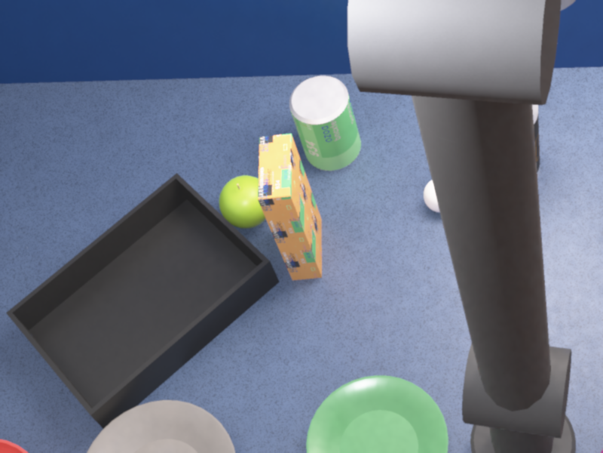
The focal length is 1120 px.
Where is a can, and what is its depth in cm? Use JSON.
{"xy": [325, 122], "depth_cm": 135.8}
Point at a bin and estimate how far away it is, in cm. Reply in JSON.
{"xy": [143, 299], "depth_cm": 140.2}
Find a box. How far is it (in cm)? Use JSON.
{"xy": [289, 206], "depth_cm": 123.2}
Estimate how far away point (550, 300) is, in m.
1.29
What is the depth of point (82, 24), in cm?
150.5
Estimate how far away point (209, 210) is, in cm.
139.0
